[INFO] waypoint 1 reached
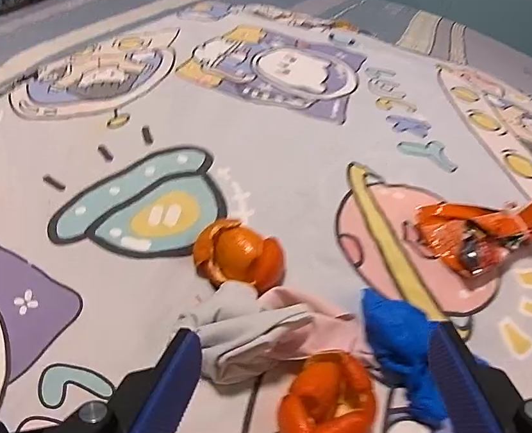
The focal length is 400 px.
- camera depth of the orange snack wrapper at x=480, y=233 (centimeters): 27.7
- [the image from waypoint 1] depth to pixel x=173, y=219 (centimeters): 31.5
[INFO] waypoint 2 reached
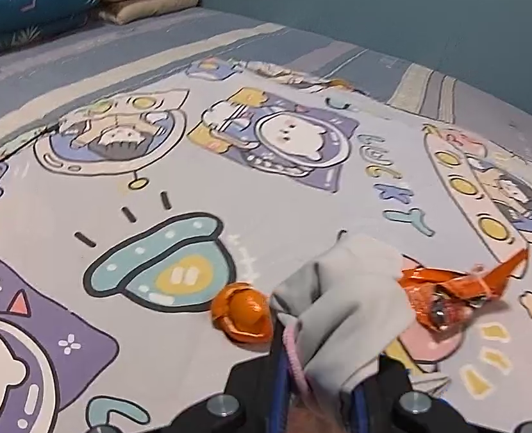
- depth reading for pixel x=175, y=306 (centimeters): 34.8
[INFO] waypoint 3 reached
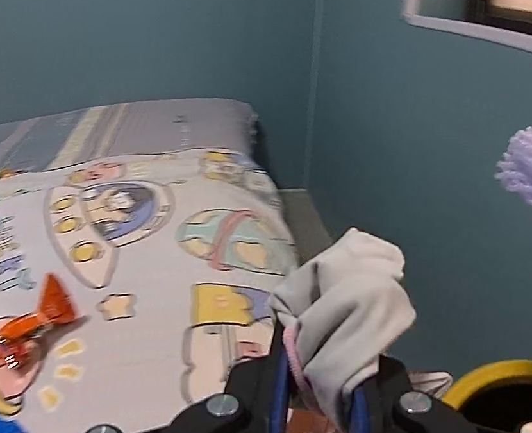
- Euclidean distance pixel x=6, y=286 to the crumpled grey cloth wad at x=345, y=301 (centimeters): 60.4
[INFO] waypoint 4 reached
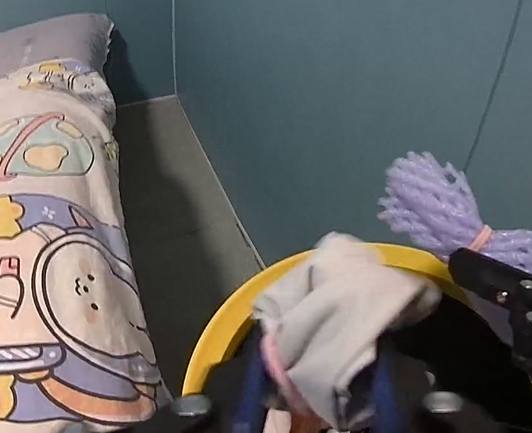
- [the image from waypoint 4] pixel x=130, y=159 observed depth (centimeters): 135.4
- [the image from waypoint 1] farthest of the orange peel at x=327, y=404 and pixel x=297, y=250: pixel x=297, y=250
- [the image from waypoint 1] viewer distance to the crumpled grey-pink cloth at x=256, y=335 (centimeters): 19.4
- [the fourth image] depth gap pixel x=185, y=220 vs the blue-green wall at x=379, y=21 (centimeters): 73.8
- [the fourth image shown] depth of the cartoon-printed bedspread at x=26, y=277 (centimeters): 29.9
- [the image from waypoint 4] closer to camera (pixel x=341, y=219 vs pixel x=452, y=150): pixel x=452, y=150
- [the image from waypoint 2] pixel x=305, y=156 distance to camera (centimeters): 58.9
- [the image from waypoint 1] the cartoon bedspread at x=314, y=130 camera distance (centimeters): 43.3
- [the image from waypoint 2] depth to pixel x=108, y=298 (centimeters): 34.0
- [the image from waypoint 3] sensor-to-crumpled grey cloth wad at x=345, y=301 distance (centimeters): 10.5
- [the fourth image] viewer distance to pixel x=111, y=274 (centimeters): 37.9
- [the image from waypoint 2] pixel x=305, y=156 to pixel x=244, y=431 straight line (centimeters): 53.8
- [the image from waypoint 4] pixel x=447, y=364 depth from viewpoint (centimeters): 31.2
